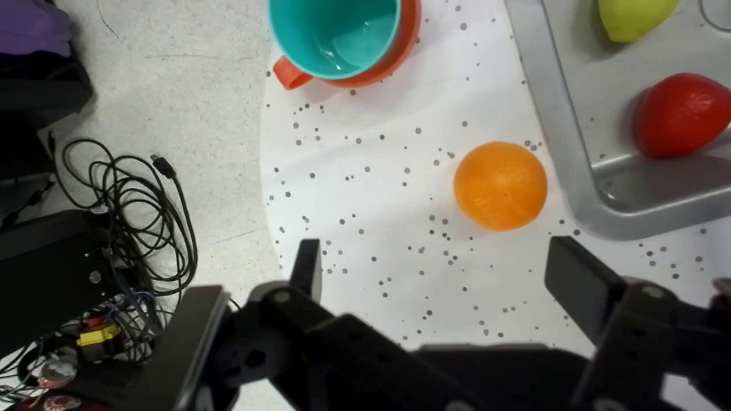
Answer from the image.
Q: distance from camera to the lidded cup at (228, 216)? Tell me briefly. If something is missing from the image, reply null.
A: null
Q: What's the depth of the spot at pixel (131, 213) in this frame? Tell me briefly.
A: That's 93.7 cm.
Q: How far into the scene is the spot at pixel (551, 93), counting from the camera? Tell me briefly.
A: The spot at pixel (551, 93) sits about 20.0 cm away.
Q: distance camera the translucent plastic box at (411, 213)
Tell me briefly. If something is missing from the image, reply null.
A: null
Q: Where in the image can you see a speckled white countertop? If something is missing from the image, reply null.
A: (371, 200)
